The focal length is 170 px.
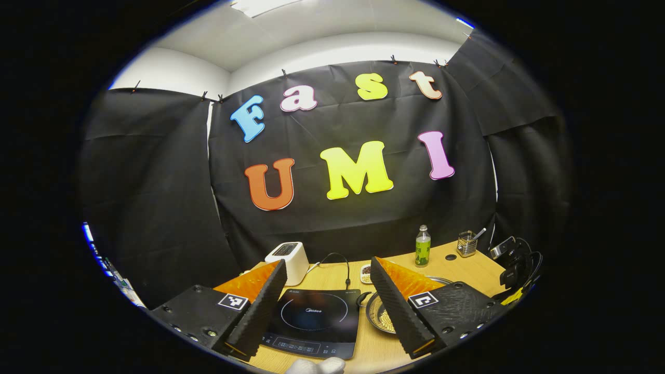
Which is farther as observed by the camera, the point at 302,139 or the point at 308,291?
the point at 302,139

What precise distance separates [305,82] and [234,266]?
1.38 m

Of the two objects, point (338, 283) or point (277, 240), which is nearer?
point (338, 283)

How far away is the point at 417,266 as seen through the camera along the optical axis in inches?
19.95

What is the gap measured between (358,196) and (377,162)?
0.21 metres

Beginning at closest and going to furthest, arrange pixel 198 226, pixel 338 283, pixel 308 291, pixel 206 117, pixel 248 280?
pixel 248 280
pixel 308 291
pixel 338 283
pixel 198 226
pixel 206 117

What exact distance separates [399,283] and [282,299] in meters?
0.50

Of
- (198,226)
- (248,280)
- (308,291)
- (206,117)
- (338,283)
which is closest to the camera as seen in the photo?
(248,280)

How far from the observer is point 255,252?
2.831 feet

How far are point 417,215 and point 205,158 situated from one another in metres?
1.26

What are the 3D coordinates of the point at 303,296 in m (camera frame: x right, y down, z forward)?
(-0.090, 0.391, 0.423)

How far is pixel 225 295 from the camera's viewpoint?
0.06 metres

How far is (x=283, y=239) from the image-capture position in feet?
2.75

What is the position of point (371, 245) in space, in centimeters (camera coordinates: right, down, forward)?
(20.2, 32.5, 77.8)

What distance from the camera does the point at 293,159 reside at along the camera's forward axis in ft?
2.73

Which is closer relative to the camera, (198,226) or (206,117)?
(198,226)

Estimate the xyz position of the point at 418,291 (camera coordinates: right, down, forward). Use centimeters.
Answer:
(5.5, 7.3, 7.5)

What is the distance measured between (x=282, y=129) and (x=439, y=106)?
92.6 centimetres

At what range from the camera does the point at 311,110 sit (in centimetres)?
81.4

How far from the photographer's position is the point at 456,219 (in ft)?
2.26

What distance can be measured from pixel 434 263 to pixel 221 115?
1.58m

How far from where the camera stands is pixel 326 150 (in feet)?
2.65

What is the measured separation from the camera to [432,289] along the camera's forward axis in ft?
0.24
